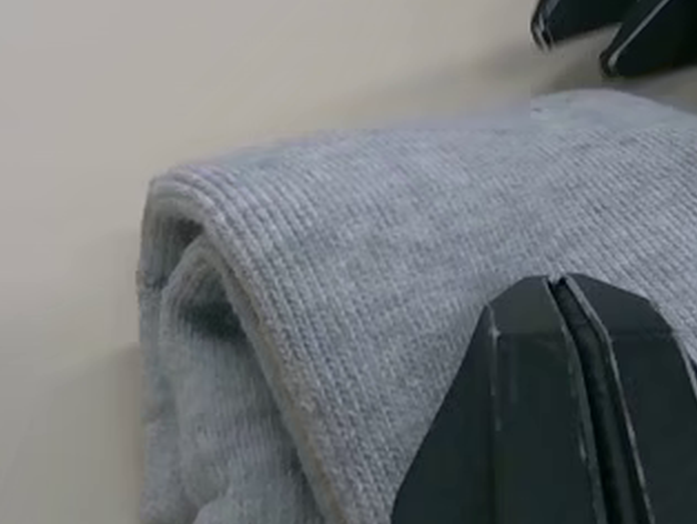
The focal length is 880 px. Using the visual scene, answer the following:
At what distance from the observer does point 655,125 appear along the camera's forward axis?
0.415ft

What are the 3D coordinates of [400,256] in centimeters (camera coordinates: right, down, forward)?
(0.6, -0.1, 10.4)

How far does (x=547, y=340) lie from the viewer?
7.4cm

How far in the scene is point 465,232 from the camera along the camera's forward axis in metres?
0.11

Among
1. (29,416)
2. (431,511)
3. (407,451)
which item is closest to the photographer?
(431,511)

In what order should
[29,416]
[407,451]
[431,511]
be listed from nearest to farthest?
[431,511] → [407,451] → [29,416]

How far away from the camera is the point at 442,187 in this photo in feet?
0.38

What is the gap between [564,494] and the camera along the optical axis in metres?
0.06

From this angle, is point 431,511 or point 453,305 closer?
point 431,511

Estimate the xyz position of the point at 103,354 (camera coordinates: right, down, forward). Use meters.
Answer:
(-0.035, 0.013, 0.131)

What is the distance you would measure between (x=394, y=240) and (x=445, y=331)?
0.01 metres

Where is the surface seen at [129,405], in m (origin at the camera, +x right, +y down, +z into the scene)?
(-0.029, 0.019, 0.124)

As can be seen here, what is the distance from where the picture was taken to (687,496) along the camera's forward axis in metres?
0.06

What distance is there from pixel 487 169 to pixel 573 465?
0.207 feet

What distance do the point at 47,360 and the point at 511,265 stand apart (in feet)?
0.23

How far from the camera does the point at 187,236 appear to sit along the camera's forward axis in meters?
0.12

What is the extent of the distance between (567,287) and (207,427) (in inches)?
1.77

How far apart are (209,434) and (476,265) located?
0.04 m

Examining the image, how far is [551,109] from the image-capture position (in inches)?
5.29

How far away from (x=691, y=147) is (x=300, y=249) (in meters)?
0.06

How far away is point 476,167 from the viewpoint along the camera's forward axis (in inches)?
4.69

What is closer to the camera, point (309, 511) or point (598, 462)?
point (598, 462)

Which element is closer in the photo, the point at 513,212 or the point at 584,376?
the point at 584,376
